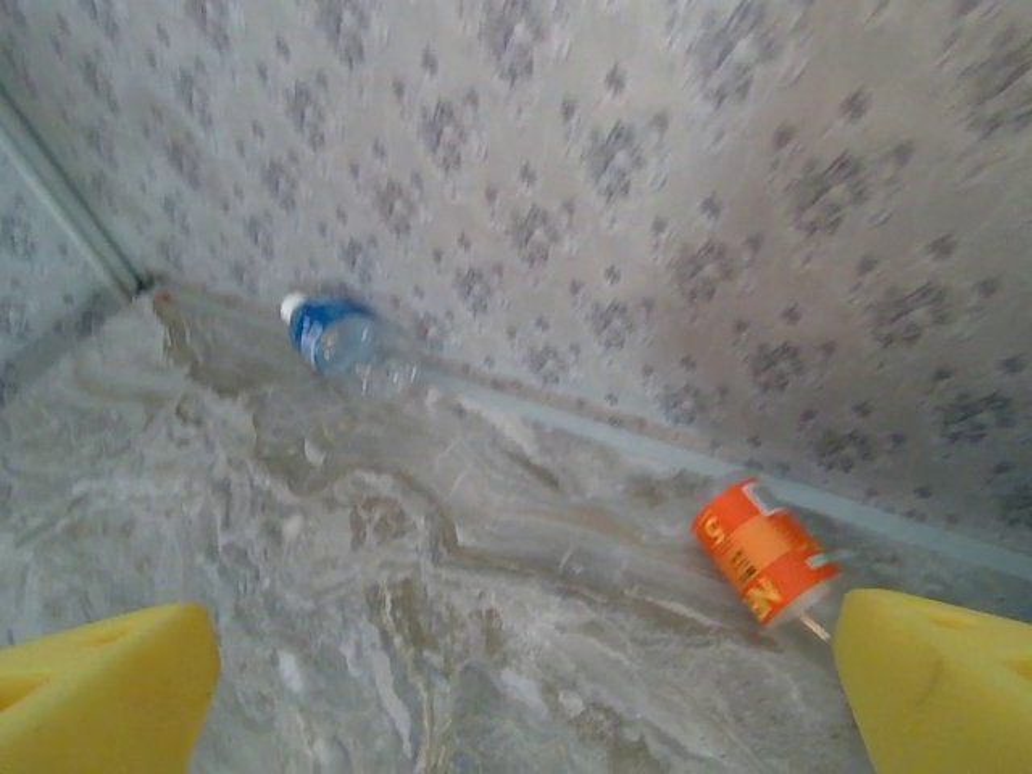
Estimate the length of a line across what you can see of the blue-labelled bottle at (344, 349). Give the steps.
Actual size ≈ 7.4 cm
Opposite edges: (332, 377), (364, 304)
Size in the image = sqrt((364 - 332)^2 + (377 - 304)^2) = 80 px
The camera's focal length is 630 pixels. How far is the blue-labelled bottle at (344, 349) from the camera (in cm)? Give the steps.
Distance = focal length * actual size / size in the image = 630 * 7.4 / 80 = 58.3 cm
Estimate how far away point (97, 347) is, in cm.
65.8
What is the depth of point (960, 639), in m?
0.072
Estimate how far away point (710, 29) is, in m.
0.291
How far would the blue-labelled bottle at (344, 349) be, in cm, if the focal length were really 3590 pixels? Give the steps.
Distance = focal length * actual size / size in the image = 3590 * 7.4 / 80 = 332.1 cm
